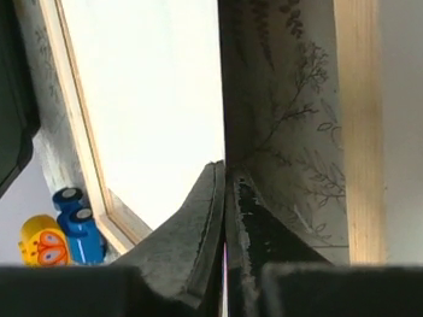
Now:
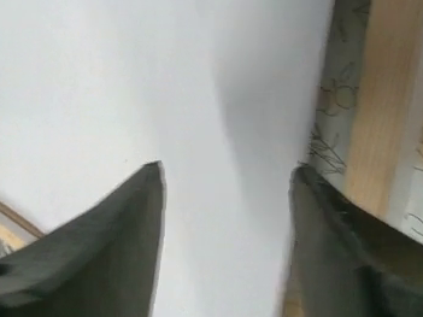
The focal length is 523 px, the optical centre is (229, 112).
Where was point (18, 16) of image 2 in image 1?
[135, 75]
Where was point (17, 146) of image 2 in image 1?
[146, 189]
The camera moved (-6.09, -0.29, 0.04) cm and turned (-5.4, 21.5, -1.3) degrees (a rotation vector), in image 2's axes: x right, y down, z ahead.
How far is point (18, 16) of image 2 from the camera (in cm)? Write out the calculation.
Same point in image 1: (135, 75)
Lens distortion: small
Corrected for the turn = (135, 75) rotated by (5.4, -21.5, 1.3) degrees = (-95, 9)
Parallax in x = -95 − 18 = -113 px
Pixels from centre = -95 − 229 = -324 px
Depth = (focal length × move right − pixels from centre × move ahead) / parallax = (523 × (-6.09) − (-324) × 0.04) / (-113) = (-3185.07 − (-12.96)) / (-113) = -3172.11 / (-113) = 28.1 cm
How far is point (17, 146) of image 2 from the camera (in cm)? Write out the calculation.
Same point in image 1: (146, 189)
Lens distortion: small
Corrected for the turn = (146, 189) rotated by (5.4, -21.5, 1.3) degrees = (-79, 142)
Parallax in x = -79 − 17 = -96 px
Pixels from centre = -79 − 229 = -308 px
Depth = (focal length × move right − pixels from centre × move ahead) / parallax = (523 × (-6.09) − (-308) × 0.04) / (-96) = (-3185.07 − (-12.32)) / (-96) = -3172.75 / (-96) = 33.0 cm
